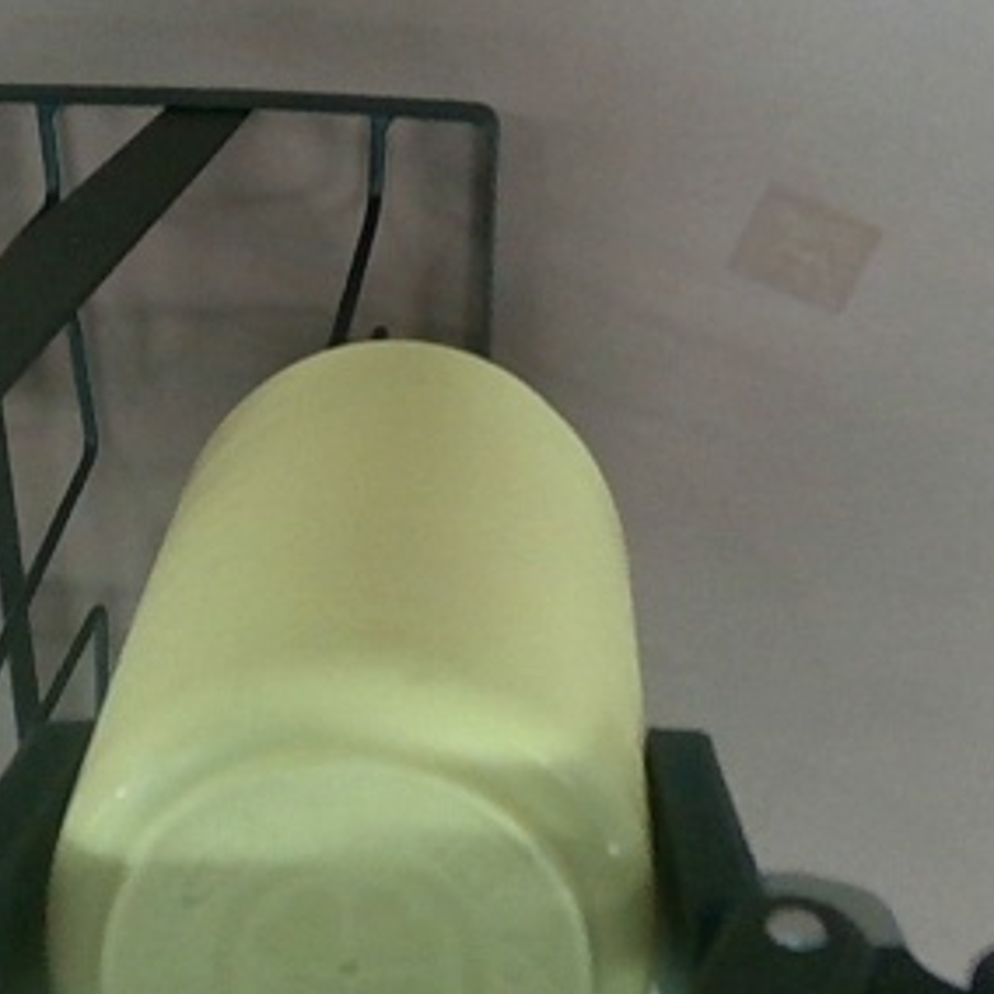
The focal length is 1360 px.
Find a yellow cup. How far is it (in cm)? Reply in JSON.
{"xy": [348, 880], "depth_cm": 12.4}
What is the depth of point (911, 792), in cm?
37.5
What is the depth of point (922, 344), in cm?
32.5
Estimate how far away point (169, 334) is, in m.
0.340
